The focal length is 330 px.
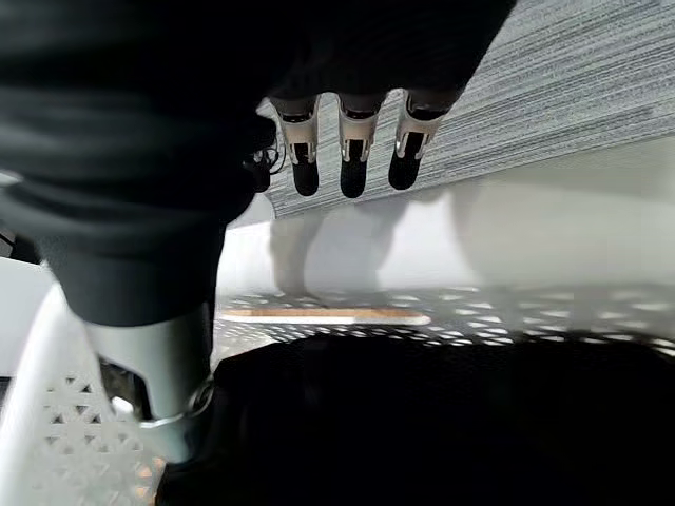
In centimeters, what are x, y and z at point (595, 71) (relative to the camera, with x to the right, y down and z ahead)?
(43.8, -31.7, 53.0)

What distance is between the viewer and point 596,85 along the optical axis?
1.716 ft

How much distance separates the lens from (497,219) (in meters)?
0.066

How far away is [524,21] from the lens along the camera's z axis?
61.8cm

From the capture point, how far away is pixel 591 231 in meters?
0.060

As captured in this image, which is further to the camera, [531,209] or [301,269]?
[301,269]

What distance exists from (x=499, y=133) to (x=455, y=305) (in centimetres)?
62.8

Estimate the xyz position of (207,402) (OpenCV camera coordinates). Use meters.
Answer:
(-0.026, 0.031, 0.077)

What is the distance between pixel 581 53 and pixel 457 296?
0.713m

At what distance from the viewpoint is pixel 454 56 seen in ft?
0.236

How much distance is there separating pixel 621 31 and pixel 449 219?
2.415ft

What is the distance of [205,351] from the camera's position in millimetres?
70

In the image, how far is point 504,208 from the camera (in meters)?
0.065

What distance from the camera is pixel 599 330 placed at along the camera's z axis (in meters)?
0.083

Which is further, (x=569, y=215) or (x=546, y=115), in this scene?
(x=546, y=115)

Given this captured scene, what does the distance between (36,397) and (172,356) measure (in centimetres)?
13.1

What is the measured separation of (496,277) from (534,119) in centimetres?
64.2

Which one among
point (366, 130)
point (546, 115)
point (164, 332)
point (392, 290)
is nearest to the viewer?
point (164, 332)

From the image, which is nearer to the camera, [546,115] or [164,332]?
[164,332]

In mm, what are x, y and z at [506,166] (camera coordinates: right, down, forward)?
(315, -175, 570)

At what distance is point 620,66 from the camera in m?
0.510

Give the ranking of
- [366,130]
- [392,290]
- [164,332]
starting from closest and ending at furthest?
[164,332], [392,290], [366,130]

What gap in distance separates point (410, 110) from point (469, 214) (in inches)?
2.77
